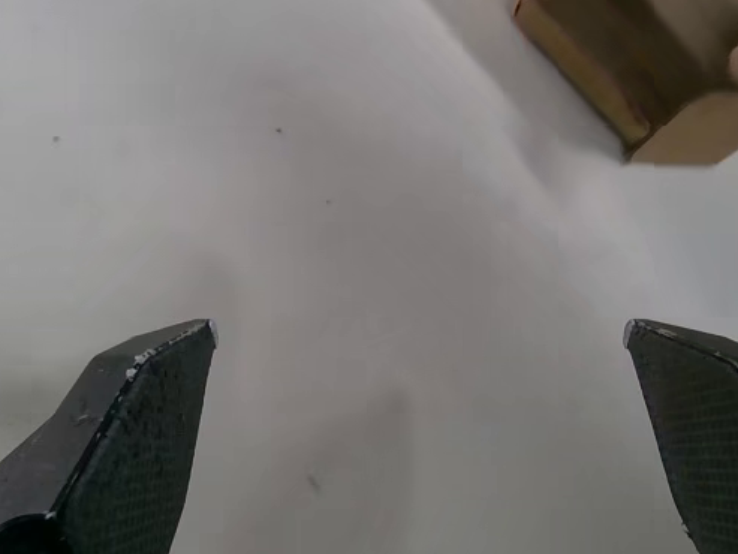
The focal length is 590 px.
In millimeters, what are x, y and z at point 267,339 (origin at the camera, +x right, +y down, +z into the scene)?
(-21, 13, 119)

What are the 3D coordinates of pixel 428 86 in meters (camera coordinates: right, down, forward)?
(0.016, -0.052, 0.162)

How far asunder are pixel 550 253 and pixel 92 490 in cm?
12.7

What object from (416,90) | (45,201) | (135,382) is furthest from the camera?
(416,90)

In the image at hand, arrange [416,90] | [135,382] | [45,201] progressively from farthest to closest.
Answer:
[416,90]
[45,201]
[135,382]

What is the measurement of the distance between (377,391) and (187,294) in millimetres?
44

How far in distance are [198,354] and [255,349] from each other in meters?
0.027

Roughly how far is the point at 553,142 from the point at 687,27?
0.150 feet

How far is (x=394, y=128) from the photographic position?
151 mm

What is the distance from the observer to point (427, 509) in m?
0.117

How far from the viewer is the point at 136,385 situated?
0.068 metres

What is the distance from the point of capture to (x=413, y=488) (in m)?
0.118

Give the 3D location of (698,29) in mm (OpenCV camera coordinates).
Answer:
(89, -67, 160)

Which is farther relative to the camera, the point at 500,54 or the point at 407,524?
the point at 500,54

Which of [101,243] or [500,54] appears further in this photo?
[500,54]

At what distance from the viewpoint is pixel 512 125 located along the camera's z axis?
17.2 cm

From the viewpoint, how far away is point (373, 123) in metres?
0.149

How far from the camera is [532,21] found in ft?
0.595

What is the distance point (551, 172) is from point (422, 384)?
0.080 meters

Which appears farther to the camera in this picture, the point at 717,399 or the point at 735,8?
the point at 735,8

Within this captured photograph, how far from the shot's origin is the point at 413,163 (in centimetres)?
15.0

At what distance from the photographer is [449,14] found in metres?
0.175

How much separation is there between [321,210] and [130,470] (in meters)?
0.079
